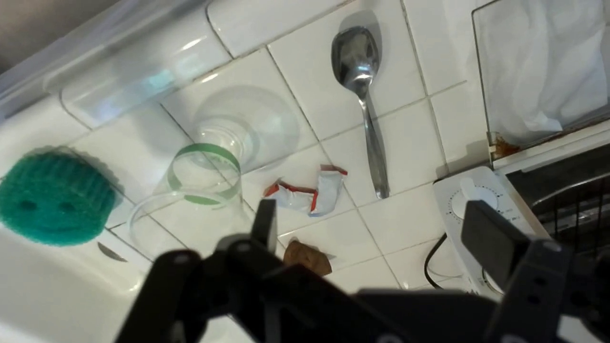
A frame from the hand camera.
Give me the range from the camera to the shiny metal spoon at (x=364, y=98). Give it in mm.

315 mm.

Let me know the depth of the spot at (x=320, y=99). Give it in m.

0.321 m.

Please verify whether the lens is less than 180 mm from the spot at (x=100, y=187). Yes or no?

No.

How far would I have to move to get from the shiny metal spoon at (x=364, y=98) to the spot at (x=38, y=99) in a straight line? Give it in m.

0.294 m.

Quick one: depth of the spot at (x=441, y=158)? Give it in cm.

37.6 cm.

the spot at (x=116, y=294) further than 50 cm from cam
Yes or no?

Yes.

